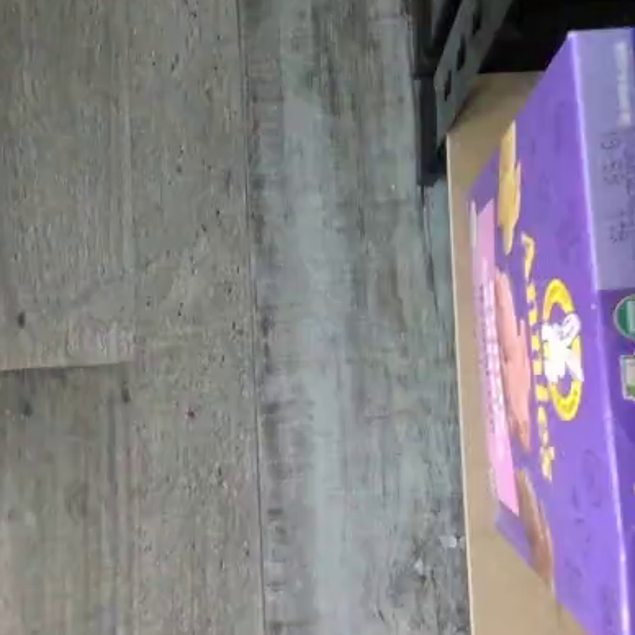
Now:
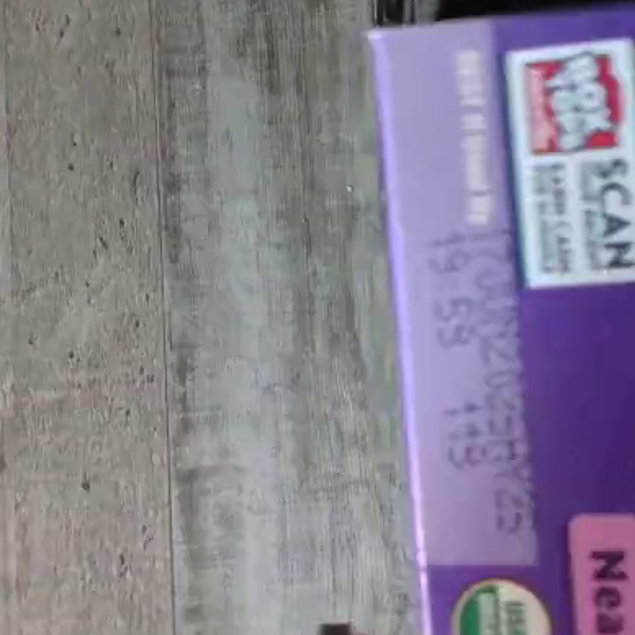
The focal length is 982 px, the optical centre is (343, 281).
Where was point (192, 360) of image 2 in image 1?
[272, 318]
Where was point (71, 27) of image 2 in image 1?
[179, 63]
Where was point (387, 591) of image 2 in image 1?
[424, 496]
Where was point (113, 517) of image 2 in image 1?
[212, 439]
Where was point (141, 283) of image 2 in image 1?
[233, 259]
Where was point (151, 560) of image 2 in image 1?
[242, 472]
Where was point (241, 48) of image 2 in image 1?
[309, 80]
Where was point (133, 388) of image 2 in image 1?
[227, 339]
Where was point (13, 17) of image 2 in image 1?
[135, 55]
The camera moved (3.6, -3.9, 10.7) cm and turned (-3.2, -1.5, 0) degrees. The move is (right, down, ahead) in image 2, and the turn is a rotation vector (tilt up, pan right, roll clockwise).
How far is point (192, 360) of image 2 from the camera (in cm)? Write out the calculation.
Same point in image 1: (272, 318)
Lens distortion: small
With the camera's turn undone = (272, 318) rotated by (3.2, 1.5, 0) degrees = (298, 263)
Disparity in x = 298 - 192 = 106 px
Pixels from centre = 298 - 343 = -45 px
Depth = (focal length * move right - pixels from centre * move ahead) / disparity = (982 * 3.6 - (-45) * 10.7) / 106 = (3535.2 - (-481.5)) / 106 = 4016.7 / 106 = 37.9 cm
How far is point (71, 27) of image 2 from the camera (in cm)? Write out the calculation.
Same point in image 1: (179, 63)
Lens distortion: small
With the camera's turn undone = (179, 63) rotated by (3.2, 1.5, 0) degrees = (203, 6)
Disparity in x = 203 - 71 = 132 px
Pixels from centre = 203 - 343 = -140 px
Depth = (focal length * move right - pixels from centre * move ahead) / disparity = (982 * 3.6 - (-140) * 10.7) / 132 = (3535.2 - (-1498)) / 132 = 5033.2 / 132 = 38.1 cm
